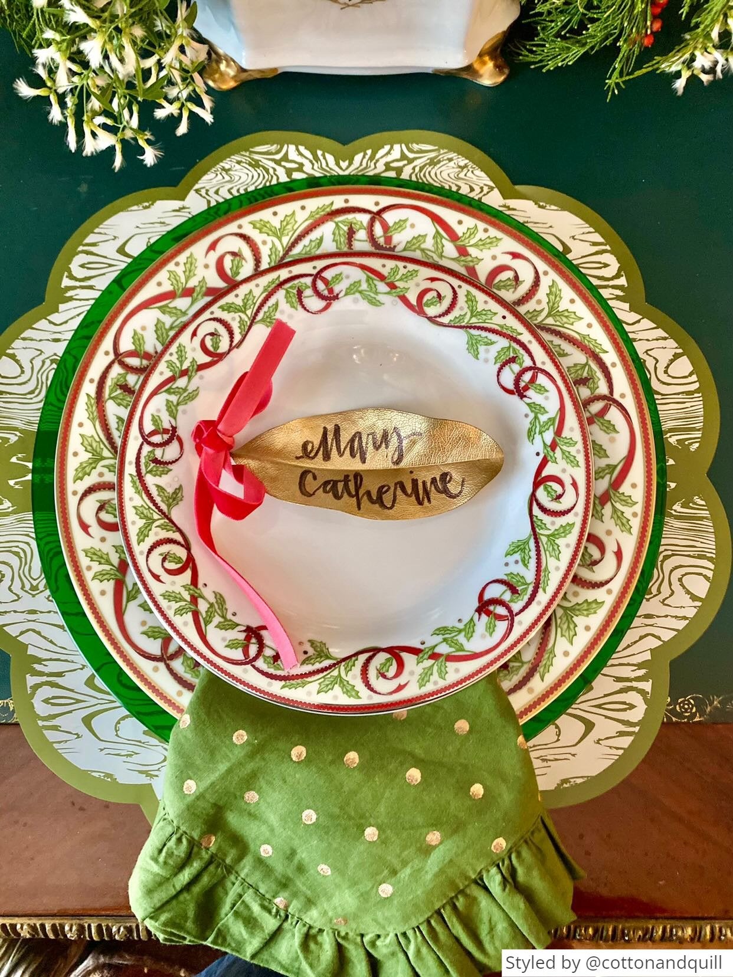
What's the minimum gripper opening that fits around the gold leaf place card @ (375, 462)? Use a full sentence.
=> The gold leaf place card @ (375, 462) is approximately 0.052 m in width.
Need the gold leaf place card @ (375, 462)'s length. Use a full sentence.
=> Along its longest axis, the gold leaf place card @ (375, 462) measures 0.129 m.
In this picture, how far from the camera is the gold leaf place card @ (375, 462)? Use a full sentence.
=> From where the picture was taken, the gold leaf place card @ (375, 462) is about 0.410 m away.
Estimate the physical length of the pink ribbon bow @ (251, 487) from the picture. Use a full sentence.
=> The longest visible dimension of the pink ribbon bow @ (251, 487) is 0.160 m.
